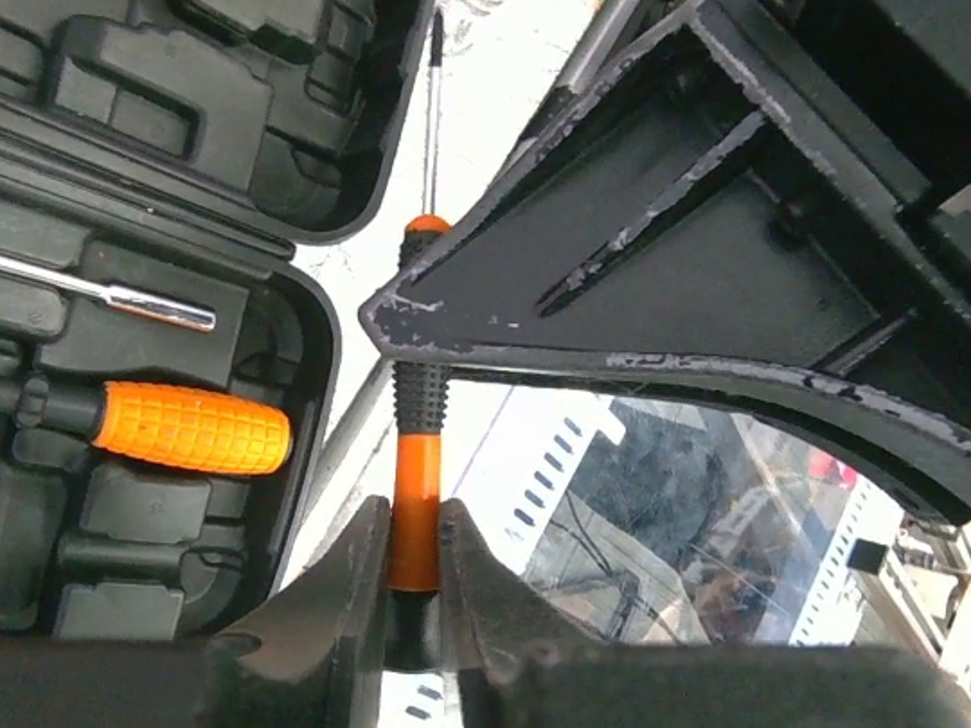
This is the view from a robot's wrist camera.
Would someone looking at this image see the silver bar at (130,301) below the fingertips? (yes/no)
no
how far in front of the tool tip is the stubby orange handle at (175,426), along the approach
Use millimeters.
57 mm
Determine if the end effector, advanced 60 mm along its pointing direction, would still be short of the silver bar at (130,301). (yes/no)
yes
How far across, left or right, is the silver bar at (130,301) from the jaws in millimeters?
left: 87 mm
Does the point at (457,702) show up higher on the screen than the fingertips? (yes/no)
no
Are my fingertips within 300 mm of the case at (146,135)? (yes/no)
yes
